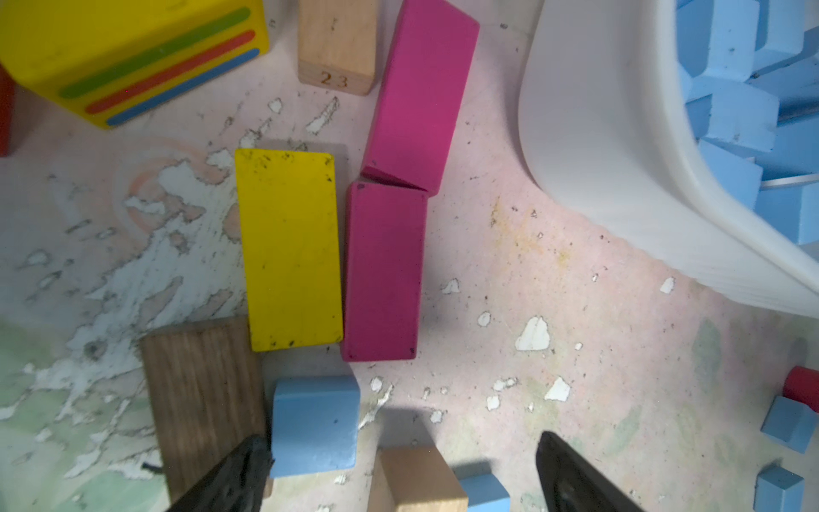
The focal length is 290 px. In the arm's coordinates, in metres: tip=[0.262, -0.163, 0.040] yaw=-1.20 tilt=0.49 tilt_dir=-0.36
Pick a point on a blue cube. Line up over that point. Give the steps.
Blue cube: at (314, 436)
Spot straight below the gripper: (377, 391)
Offset right in the picture ≈ -0.026 m
Offset up in the picture ≈ -0.003 m
Picture right, in the arm's axes = (cos(yaw), sin(yaw)) = (cos(-1.20), sin(-1.20)) = (0.362, -0.932)
Picture up, in the arm's axes = (-sin(yaw), cos(yaw)) = (0.932, 0.362)
Move = offset right × picture right + offset up × picture up = -0.026 × (0.362, -0.932) + (-0.003) × (0.932, 0.362) = (-0.012, 0.023) m
Goal = tip + move = (0.262, -0.163) + (-0.012, 0.023) = (0.250, -0.140) m
Distance to move = √((-0.012)² + 0.023²) = 0.026 m
Already lined up (within 0.02 m)? 0.026 ≥ 0.02, so no
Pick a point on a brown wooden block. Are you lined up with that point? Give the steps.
Brown wooden block: at (203, 372)
Spot straight below the gripper: (377, 391)
Offset right in the picture ≈ -0.059 m
Offset up in the picture ≈ 0.023 m
Picture right, in the arm's axes = (cos(yaw), sin(yaw)) = (cos(-1.20), sin(-1.20)) = (0.362, -0.932)
Picture up, in the arm's axes = (-sin(yaw), cos(yaw)) = (0.932, 0.362)
Move = offset right × picture right + offset up × picture up = -0.059 × (0.362, -0.932) + 0.023 × (0.932, 0.362) = (0.000, 0.063) m
Goal = tip + move = (0.262, -0.163) + (0.000, 0.063) = (0.262, -0.100) m
Distance to move = √(0.000² + 0.063²) = 0.063 m
Lined up (within 0.02 m)? 0.063 ≥ 0.02, so no
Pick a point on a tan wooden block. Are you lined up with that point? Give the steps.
Tan wooden block: at (337, 24)
Spot straight below the gripper: (377, 391)
Offset right in the picture ≈ -0.015 m
Offset up in the picture ≈ 0.127 m
Picture right, in the arm's axes = (cos(yaw), sin(yaw)) = (cos(-1.20), sin(-1.20)) = (0.362, -0.932)
Picture up, in the arm's axes = (-sin(yaw), cos(yaw)) = (0.932, 0.362)
Move = offset right × picture right + offset up × picture up = -0.015 × (0.362, -0.932) + 0.127 × (0.932, 0.362) = (0.113, 0.060) m
Goal = tip + move = (0.262, -0.163) + (0.113, 0.060) = (0.375, -0.103) m
Distance to move = √(0.113² + 0.060²) = 0.128 m
Lined up (within 0.02 m)? 0.128 ≥ 0.02, so no
